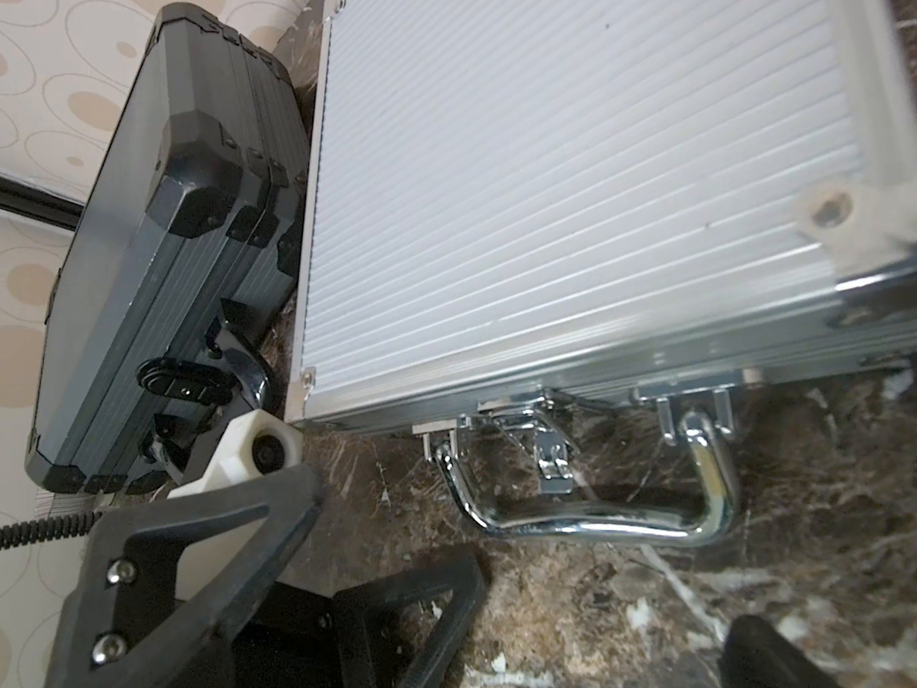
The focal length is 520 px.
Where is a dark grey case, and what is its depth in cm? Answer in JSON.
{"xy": [188, 239], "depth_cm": 30.1}
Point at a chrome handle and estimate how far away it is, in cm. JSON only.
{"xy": [614, 521], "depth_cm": 16.3}
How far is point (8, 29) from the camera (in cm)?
52.2
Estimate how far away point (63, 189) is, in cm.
73.7
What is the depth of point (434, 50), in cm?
19.0
